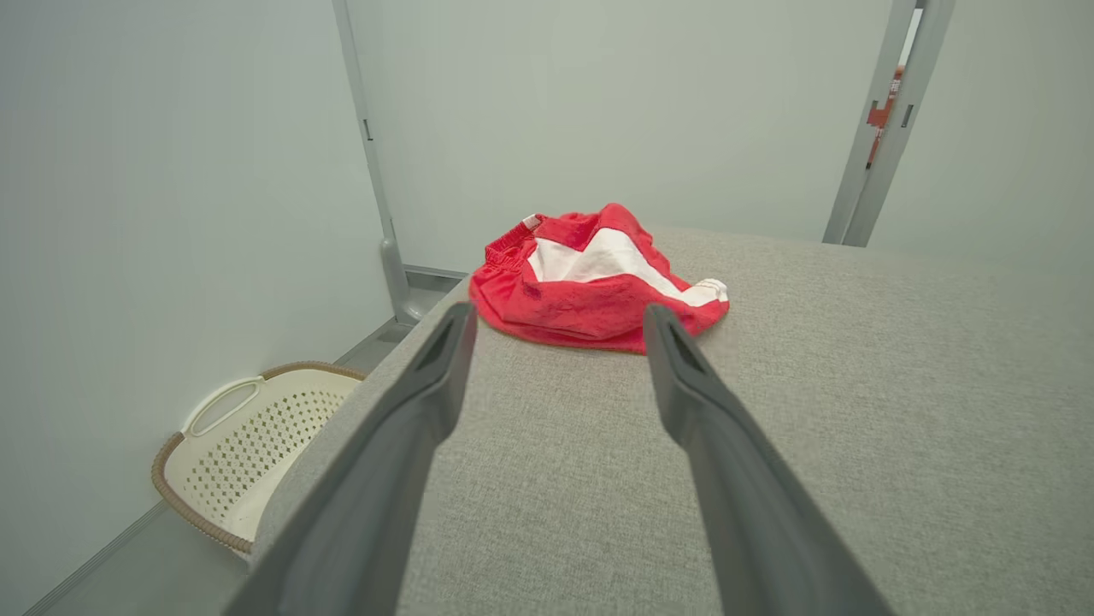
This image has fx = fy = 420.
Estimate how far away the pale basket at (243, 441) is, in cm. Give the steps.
True size: about 23.4 cm
Opposite edges: (191, 523), (294, 364)
Apparent size = sqrt((294 - 191)^2 + (523 - 364)^2) = 189 px
Depth = focal length * true size / apparent size = 420 * 23.4 / 189 = 52.0 cm
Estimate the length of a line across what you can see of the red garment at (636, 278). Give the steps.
True size: about 23.4 cm
Opposite edges: (484, 264), (724, 287)
Apparent size = sqrt((724 - 484)^2 + (287 - 264)^2) = 241 px
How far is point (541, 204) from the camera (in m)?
0.894
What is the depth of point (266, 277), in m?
0.590
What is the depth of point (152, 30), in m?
0.410
